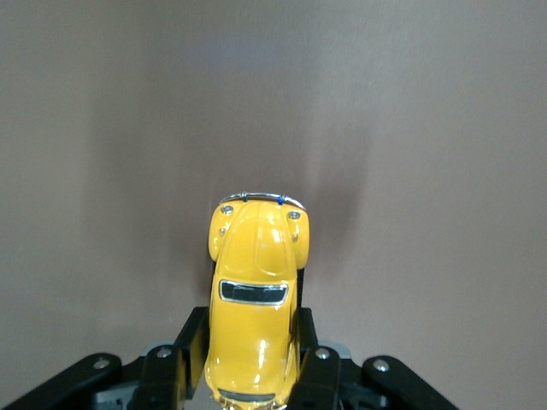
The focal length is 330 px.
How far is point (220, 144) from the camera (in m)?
0.17
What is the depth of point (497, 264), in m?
0.17
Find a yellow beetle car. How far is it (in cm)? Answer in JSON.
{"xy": [254, 300], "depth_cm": 13.9}
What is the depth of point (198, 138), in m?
0.17
